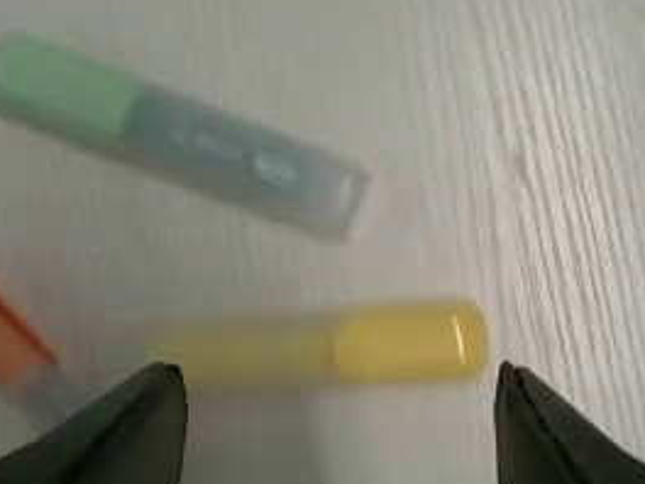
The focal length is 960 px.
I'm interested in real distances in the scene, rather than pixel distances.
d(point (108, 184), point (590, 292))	15.0 cm.
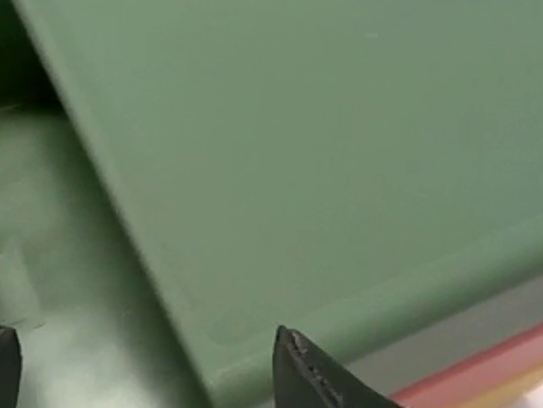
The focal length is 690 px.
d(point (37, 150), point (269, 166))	12.7 cm.
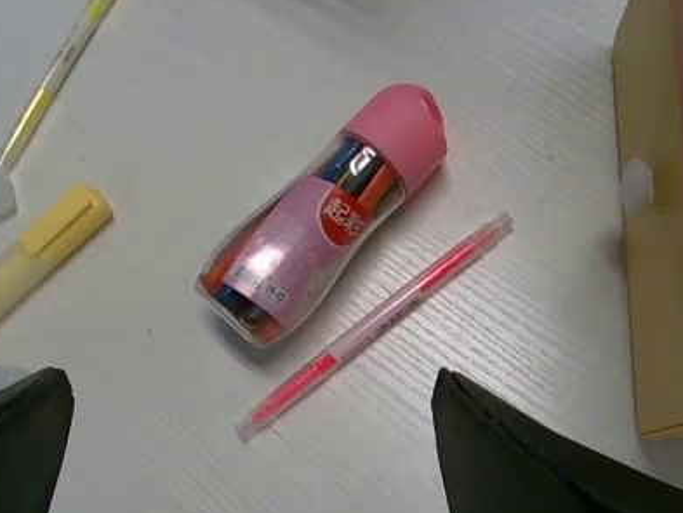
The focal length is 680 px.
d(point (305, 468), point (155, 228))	13.9 cm.
